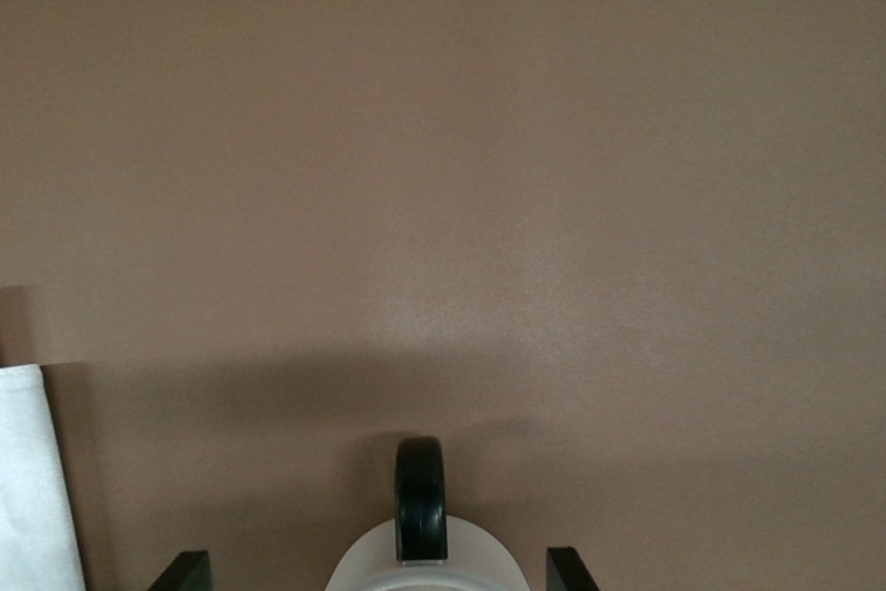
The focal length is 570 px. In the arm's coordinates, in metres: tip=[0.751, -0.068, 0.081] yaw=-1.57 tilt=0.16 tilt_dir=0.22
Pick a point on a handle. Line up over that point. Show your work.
Handle: pixel (419, 503)
Where the gripper would land: (385, 539)
Offset right in the image ≈ 0.011 m
Offset up in the image ≈ 0.011 m
Image right, in the arm's axes = (cos(yaw), sin(yaw)) = (cos(-1.57), sin(-1.57)) = (0.001, -1.000)
Image up, in the arm's axes = (-sin(yaw), cos(yaw)) = (1.000, 0.001)
Move = offset right × image right + offset up × image up = 0.011 × (0.001, -1.000) + 0.011 × (1.000, 0.001) = (0.011, -0.011) m
New position = tip + move = (0.751, -0.068) + (0.011, -0.011) = (0.762, -0.079) m
Distance to move = √(0.011² + (-0.011)²) = 0.016 m
Lined up to begin with (within 0.02 m)? 0.016 < 0.02, so yes
